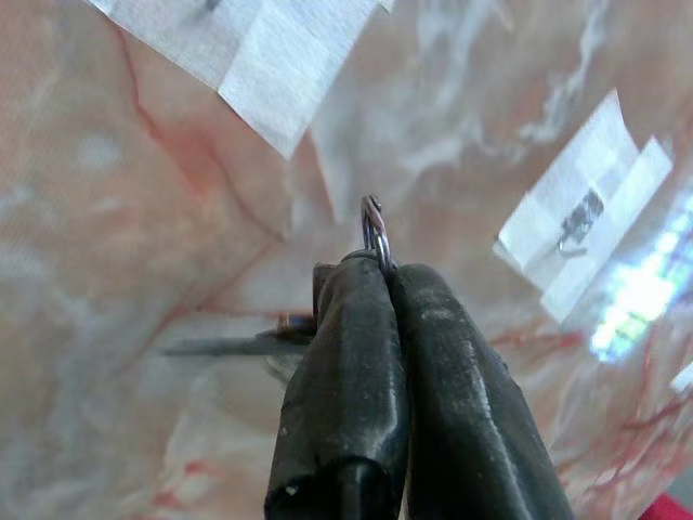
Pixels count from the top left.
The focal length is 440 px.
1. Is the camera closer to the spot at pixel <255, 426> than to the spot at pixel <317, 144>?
No
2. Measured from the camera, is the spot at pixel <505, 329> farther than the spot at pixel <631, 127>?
Yes
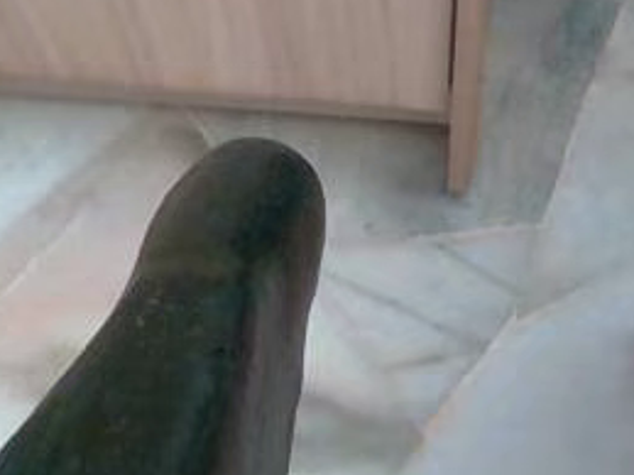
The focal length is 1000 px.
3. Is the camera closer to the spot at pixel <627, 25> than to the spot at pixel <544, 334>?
No
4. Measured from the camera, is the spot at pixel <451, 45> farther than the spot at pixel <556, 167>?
No
